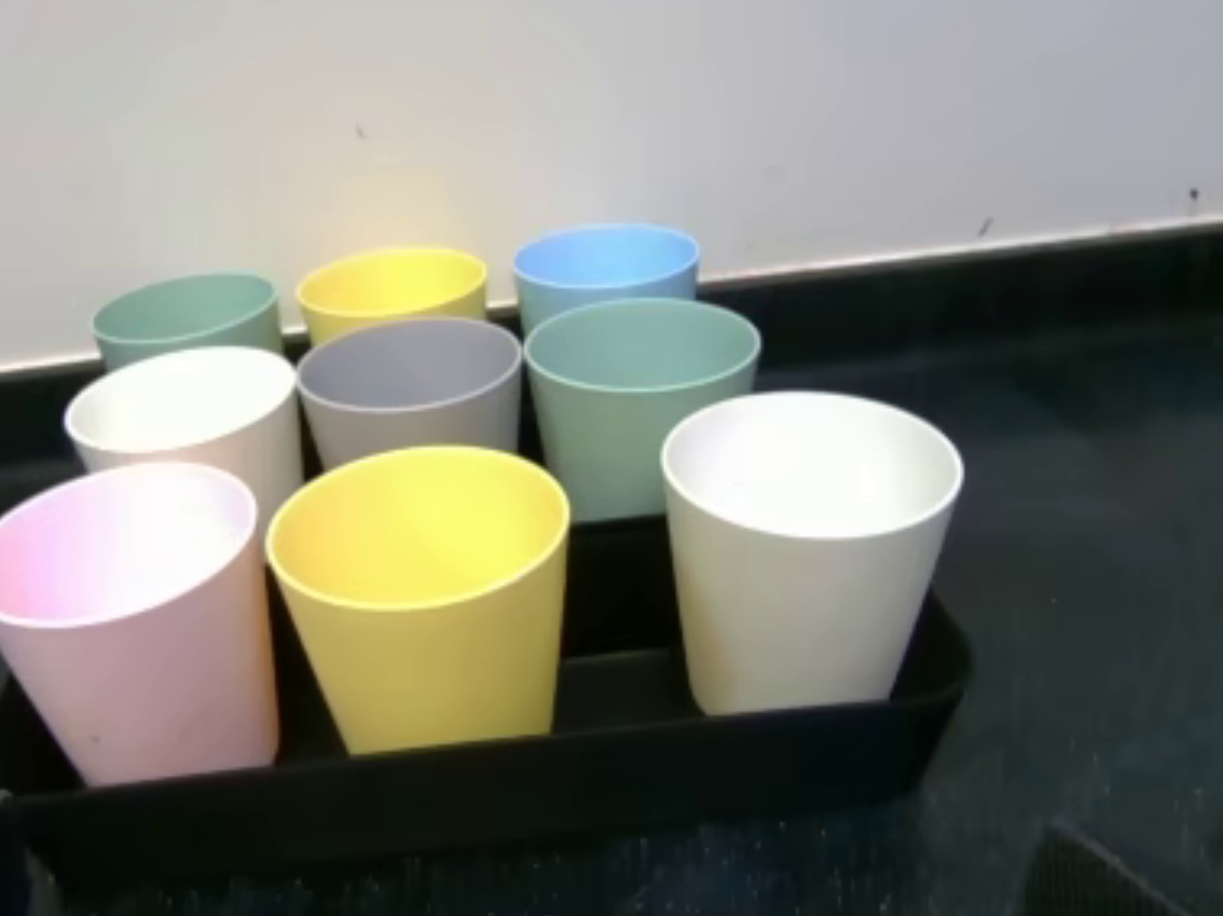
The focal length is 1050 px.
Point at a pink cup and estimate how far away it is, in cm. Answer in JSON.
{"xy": [118, 619], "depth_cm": 23.8}
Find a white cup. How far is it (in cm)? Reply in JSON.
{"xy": [813, 555], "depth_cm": 24.6}
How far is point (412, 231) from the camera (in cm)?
47.1
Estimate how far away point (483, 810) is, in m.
0.273
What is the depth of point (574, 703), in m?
0.326
